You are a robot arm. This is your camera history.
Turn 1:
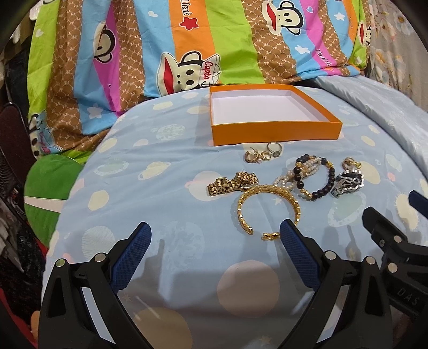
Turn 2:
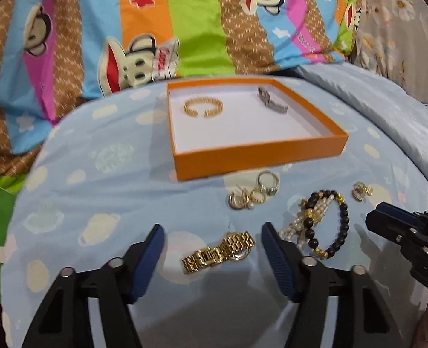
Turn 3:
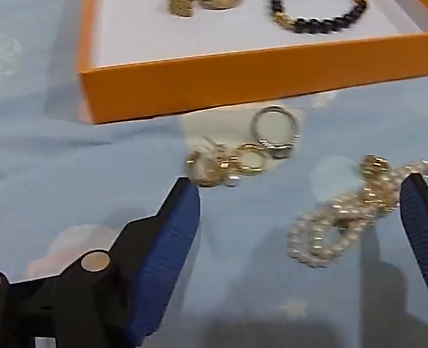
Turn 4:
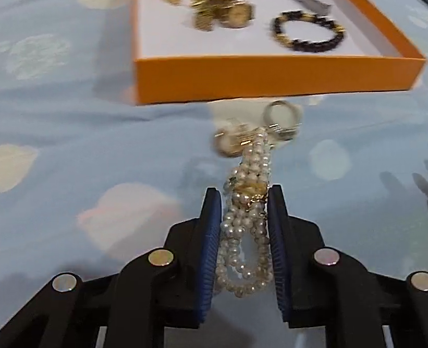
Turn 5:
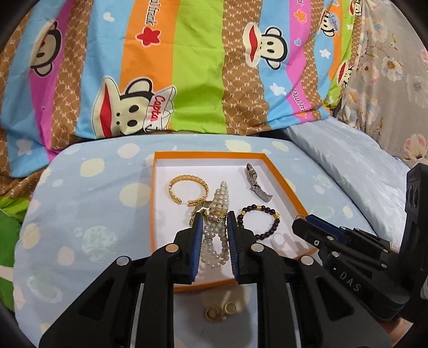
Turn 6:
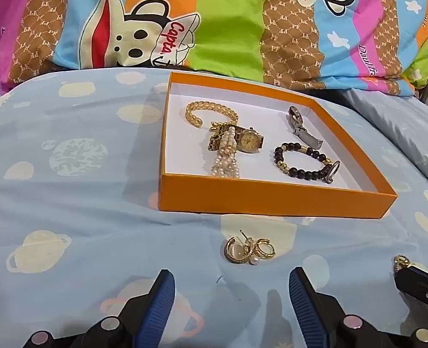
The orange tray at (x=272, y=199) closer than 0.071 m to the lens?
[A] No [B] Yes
[A]
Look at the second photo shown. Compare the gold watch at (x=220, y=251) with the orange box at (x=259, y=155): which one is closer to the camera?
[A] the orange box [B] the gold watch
[B]
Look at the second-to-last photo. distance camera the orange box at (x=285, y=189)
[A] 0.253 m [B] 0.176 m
[A]
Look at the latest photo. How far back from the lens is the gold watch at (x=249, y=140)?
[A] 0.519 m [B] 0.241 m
[B]
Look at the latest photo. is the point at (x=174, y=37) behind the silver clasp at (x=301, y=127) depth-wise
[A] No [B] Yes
[B]
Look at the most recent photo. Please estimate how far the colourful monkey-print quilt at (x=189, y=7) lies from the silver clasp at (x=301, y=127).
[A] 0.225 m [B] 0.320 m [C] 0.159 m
[B]
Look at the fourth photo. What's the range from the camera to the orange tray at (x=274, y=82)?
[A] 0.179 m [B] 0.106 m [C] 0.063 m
[A]
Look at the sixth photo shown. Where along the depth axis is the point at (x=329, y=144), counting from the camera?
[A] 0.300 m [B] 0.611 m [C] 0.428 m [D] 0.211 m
[A]
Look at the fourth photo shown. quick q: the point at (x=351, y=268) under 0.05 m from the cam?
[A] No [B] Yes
[A]
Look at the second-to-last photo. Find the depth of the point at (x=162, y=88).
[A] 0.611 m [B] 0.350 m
[B]
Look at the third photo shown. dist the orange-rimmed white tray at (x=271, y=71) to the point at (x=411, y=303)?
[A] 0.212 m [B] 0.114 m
[B]
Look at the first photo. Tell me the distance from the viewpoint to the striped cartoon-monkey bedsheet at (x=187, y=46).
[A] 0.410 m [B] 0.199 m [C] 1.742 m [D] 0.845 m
[A]
